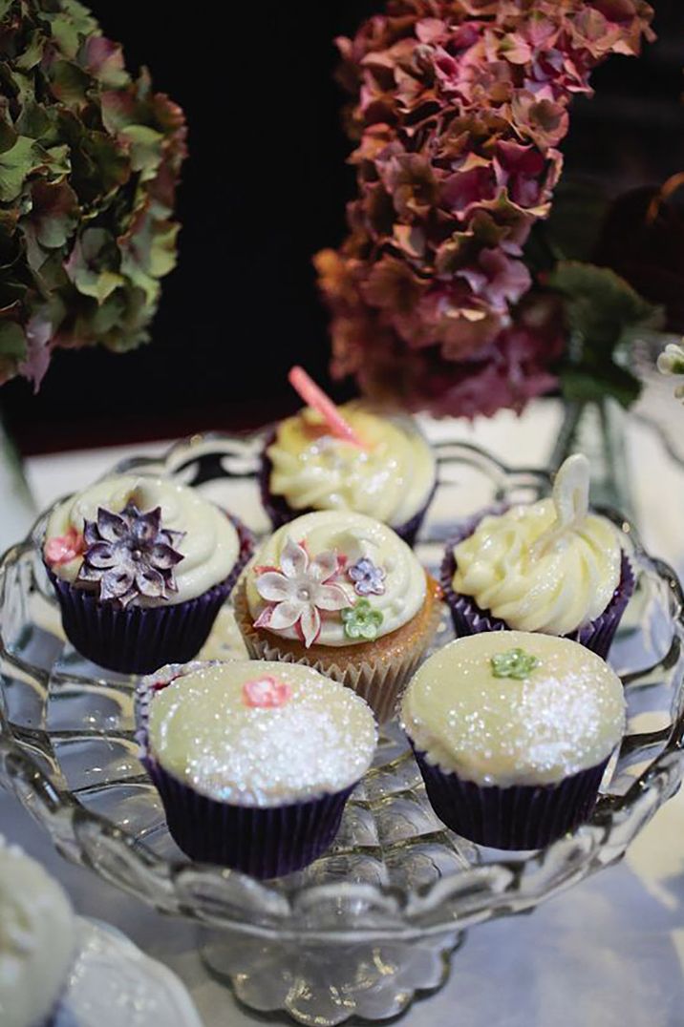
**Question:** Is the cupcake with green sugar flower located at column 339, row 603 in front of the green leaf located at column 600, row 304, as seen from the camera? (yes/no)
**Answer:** Yes

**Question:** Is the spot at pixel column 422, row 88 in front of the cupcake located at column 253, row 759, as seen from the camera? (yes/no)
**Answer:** No

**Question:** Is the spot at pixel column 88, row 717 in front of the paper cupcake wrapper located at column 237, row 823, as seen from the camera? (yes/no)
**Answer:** No

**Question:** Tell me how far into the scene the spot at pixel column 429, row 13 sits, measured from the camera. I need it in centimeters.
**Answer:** Around 64.6 cm

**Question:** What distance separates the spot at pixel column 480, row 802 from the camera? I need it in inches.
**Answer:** Around 21.5 in

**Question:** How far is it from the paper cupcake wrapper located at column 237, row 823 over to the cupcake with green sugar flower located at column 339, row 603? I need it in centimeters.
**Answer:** Around 9.2 cm

